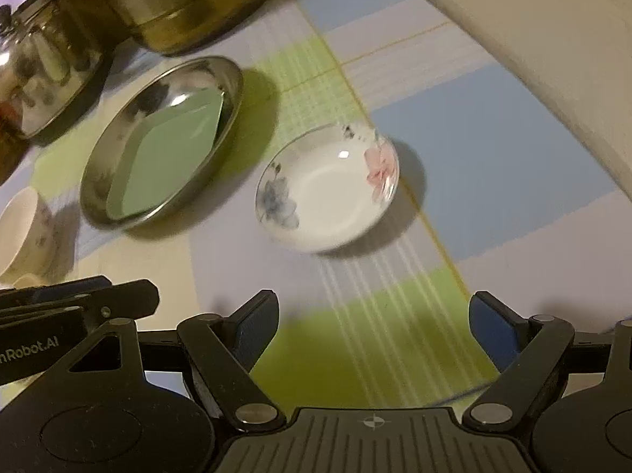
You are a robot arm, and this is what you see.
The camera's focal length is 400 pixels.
For a 20 cm opening, is the floral dish narrow enough? (yes/no) yes
What distance separates the floral dish from the camera? 28.9 cm
